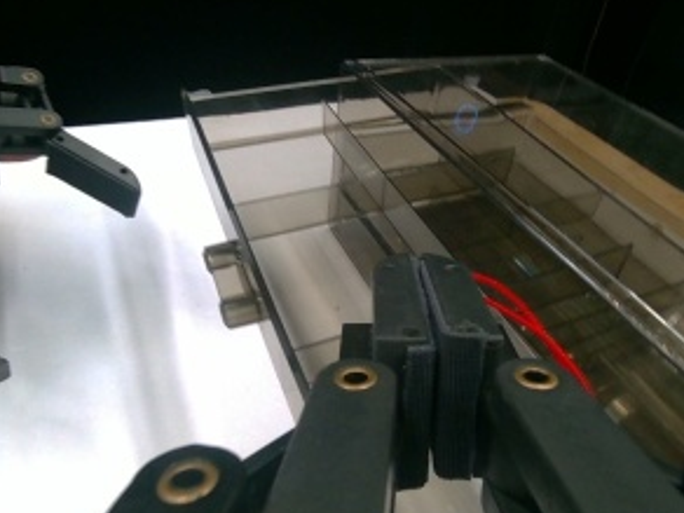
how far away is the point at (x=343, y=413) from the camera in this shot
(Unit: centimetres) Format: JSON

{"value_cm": 6.4}

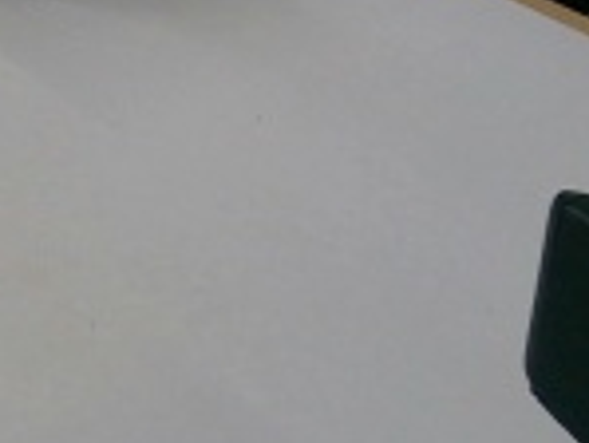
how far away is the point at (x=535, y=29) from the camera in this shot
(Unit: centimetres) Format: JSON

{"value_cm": 43.9}

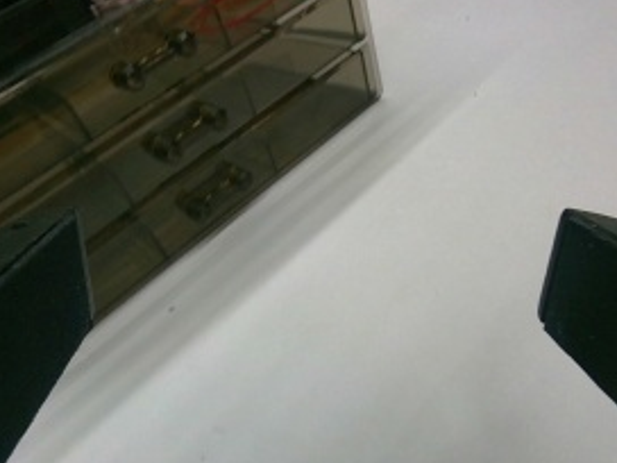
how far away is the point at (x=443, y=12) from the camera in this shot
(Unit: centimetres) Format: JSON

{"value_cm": 34.9}

